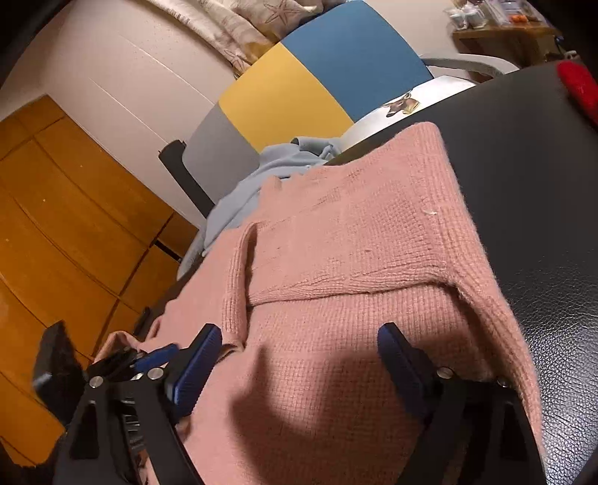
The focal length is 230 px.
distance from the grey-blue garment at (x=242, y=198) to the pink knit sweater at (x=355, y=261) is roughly 69.4 cm
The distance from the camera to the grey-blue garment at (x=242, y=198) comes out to 76.7 cm.
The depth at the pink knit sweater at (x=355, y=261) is 15.2 cm.
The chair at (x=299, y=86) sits 65.0 cm from the camera.
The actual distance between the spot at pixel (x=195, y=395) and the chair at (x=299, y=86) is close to 89.8 cm.
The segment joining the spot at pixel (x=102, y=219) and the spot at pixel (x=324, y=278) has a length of 149.6 cm.
